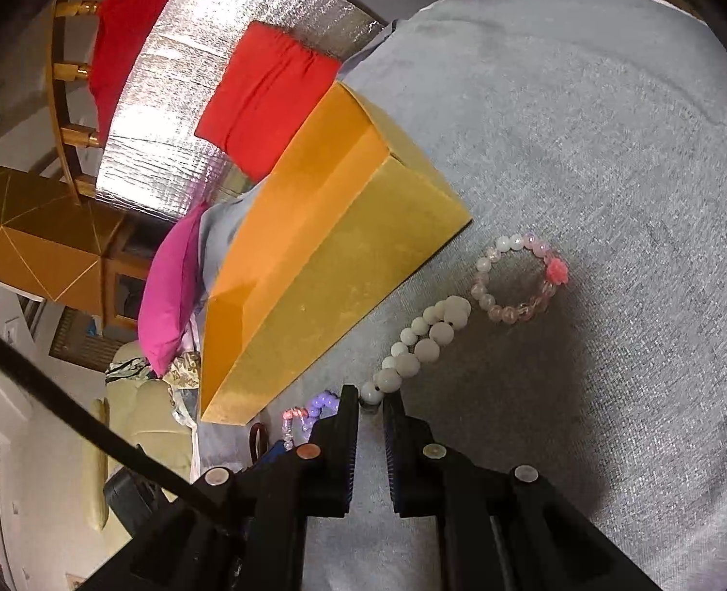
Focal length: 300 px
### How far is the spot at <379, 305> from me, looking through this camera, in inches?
7.6 inches

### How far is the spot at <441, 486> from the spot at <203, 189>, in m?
1.143 metres

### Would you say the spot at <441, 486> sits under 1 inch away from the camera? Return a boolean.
False

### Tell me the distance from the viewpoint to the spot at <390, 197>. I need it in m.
0.128 metres

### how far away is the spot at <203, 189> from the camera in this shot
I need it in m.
0.927 metres

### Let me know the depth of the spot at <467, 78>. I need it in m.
0.184 metres

